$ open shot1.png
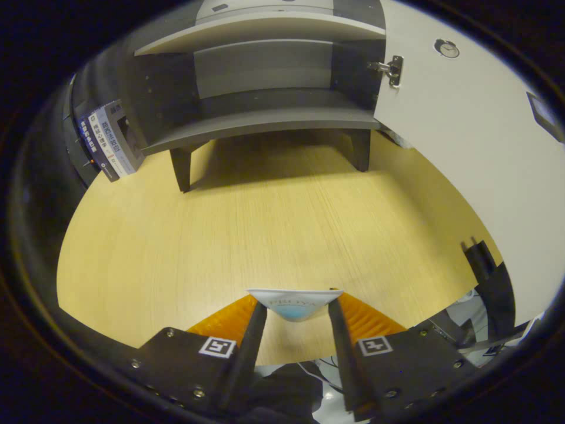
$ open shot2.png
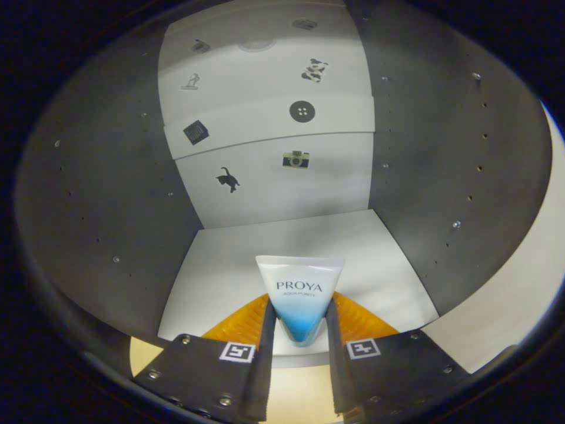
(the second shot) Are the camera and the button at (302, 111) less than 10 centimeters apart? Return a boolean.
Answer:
False
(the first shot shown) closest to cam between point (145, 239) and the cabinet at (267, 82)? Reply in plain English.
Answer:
Point (145, 239), it seems.
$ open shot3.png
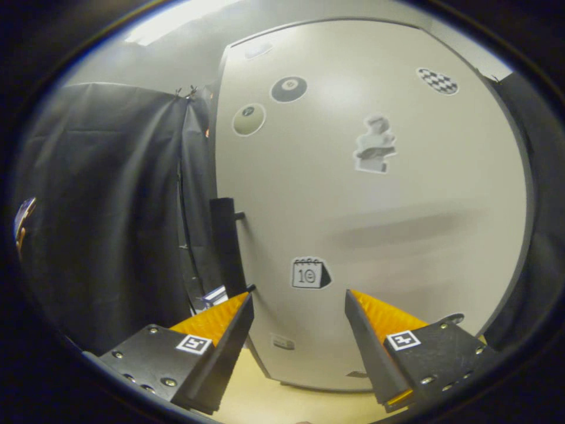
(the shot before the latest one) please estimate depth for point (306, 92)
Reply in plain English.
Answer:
I'd say 24.0 centimeters.
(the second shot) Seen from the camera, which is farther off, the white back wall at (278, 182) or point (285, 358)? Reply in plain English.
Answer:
The white back wall at (278, 182), it's more distant.
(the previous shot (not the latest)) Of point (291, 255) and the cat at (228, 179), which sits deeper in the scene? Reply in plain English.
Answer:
The farther one is the cat at (228, 179).
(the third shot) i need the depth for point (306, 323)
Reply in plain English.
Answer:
Its depth is about 17.7 centimeters.
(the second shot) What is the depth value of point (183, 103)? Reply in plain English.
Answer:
Estimated at 23.9 centimeters.
